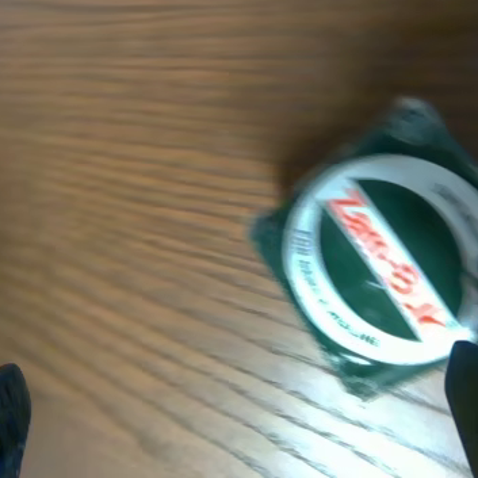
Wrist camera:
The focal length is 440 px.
Prompt: In the direction the gripper is pointing, how far off is the dark green packet? Tell me briefly.
Response: Roughly 0.031 metres ahead of the tips.

Prompt: Left or right of the gripper: the dark green packet? Answer in a sentence.
Response: For the dark green packet, it's right.

